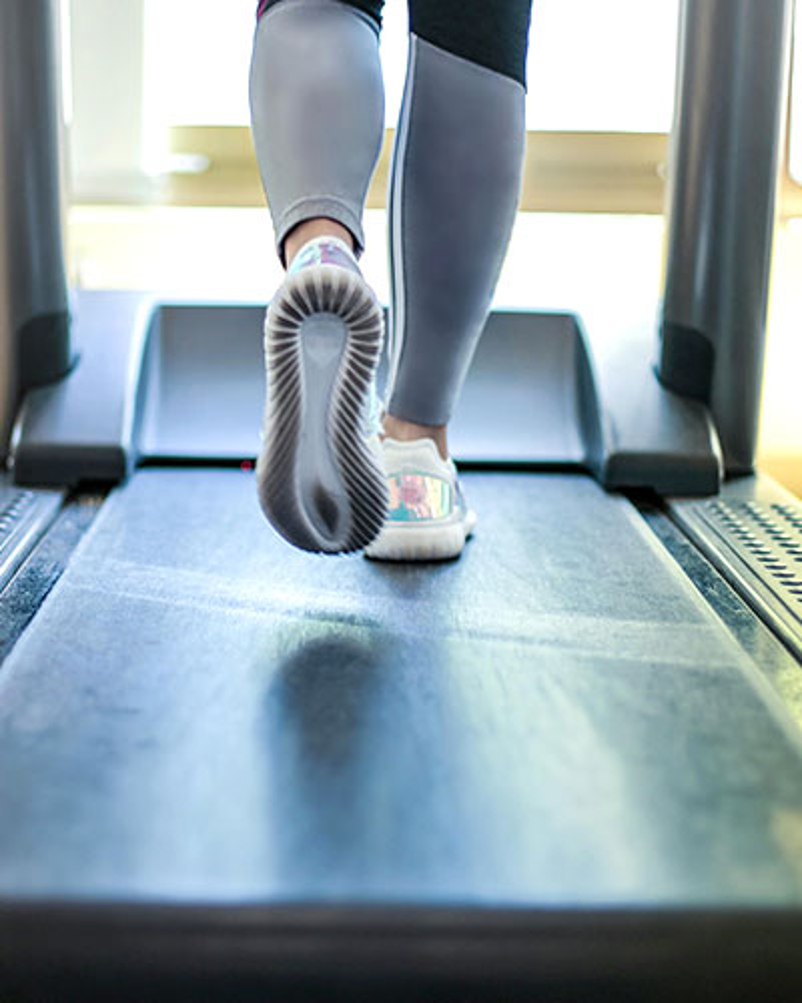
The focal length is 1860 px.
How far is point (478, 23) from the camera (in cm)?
157.8
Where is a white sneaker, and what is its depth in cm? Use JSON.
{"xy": [321, 406], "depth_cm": 148.8}
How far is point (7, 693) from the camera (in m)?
1.411
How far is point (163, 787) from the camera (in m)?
1.270
